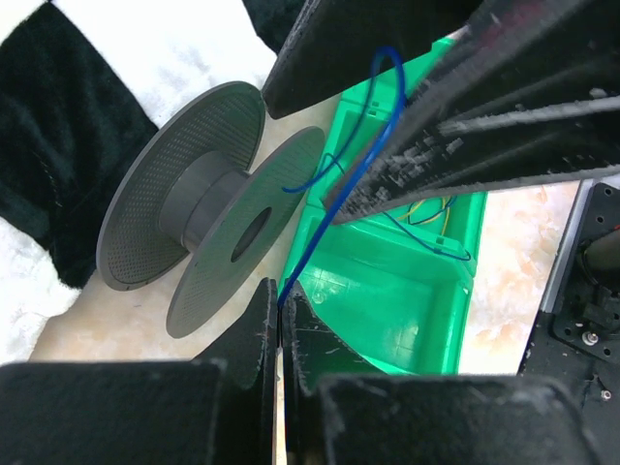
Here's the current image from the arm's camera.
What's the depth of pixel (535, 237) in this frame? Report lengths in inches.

Along the camera's viewing axis, pixel (535, 237) is 19.0 in out.

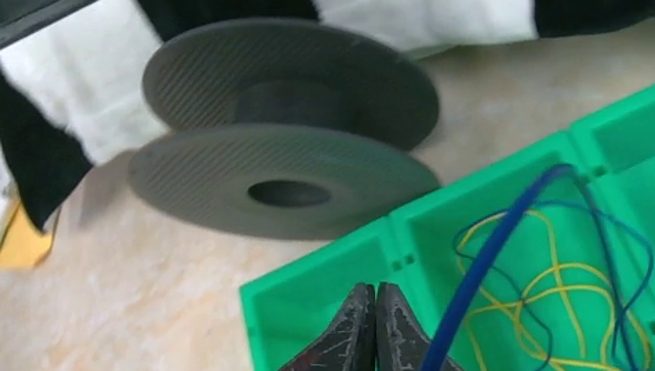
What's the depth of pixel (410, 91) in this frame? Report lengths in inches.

Along the camera's viewing axis, pixel (410, 91) is 15.2 in out.

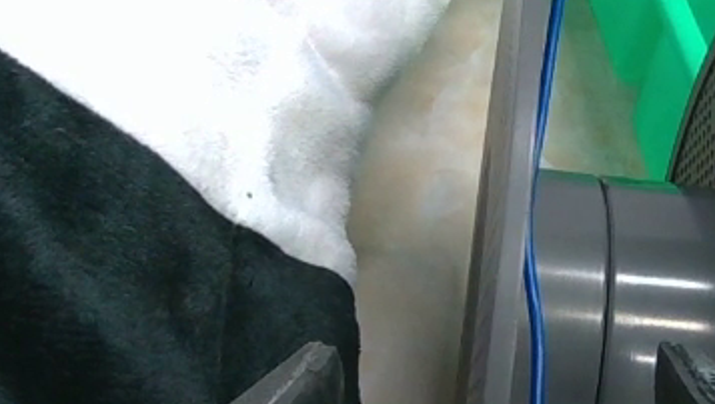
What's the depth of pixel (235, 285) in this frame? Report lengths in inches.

Along the camera's viewing axis, pixel (235, 285) is 7.7 in out.

